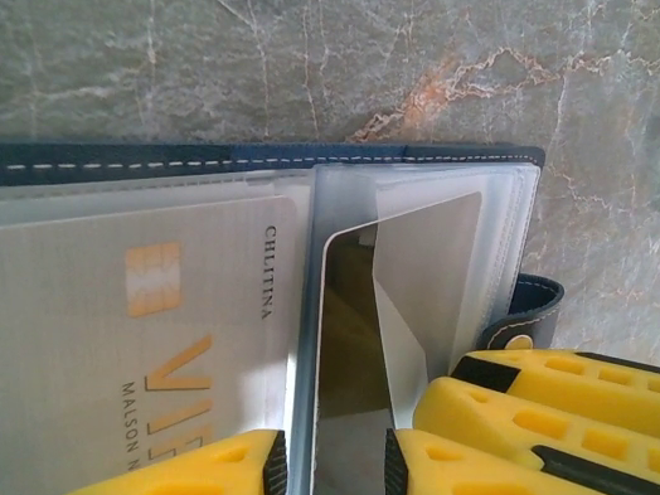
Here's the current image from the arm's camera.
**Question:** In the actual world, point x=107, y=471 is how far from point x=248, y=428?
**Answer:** 2.8 centimetres

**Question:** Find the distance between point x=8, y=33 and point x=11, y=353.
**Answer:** 4.2 centimetres

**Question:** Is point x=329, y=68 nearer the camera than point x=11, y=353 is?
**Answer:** no

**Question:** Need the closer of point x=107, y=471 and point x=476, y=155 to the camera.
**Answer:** point x=107, y=471

